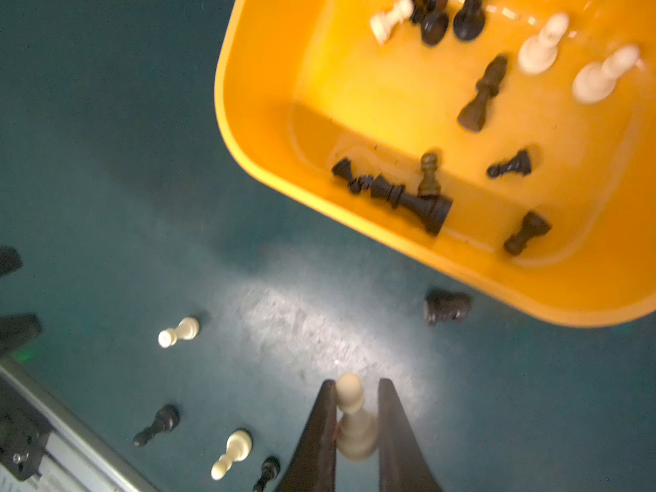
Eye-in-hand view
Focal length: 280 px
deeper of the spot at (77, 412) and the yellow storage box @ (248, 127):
The spot at (77, 412).
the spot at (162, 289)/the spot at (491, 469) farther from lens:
The spot at (162, 289).
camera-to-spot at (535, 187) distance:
17 cm.
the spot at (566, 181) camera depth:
17 cm.
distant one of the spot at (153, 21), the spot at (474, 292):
The spot at (153, 21).
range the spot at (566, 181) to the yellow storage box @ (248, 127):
20 cm.
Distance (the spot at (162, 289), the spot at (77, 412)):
18 cm.
